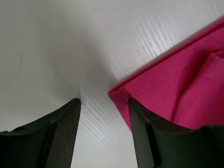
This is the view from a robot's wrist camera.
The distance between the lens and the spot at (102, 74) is 14 centimeters.
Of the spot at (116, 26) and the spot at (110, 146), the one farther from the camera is the spot at (110, 146).
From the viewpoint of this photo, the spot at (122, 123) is 16 centimeters away.
